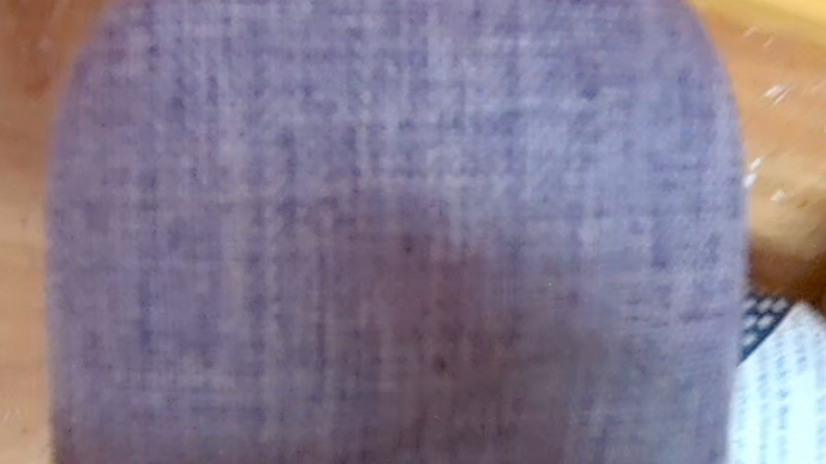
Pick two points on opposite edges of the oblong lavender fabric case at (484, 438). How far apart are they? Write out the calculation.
Real span ≈ 5.8 cm
Endpoints: (54, 438), (724, 438)
Apparent span = 724 − 54 = 670 px
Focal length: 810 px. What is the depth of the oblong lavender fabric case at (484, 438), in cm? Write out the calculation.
Depth = focal length × real span ÷ apparent span = 810 × 5.8 ÷ 670 = 7.0 cm
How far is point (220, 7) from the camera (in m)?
0.061
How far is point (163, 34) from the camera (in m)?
0.061
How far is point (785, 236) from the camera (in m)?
0.239
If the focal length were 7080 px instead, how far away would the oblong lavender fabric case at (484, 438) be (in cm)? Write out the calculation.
Depth = focal length × real span ÷ apparent span = 7080 × 5.8 ÷ 670 = 61.3 cm
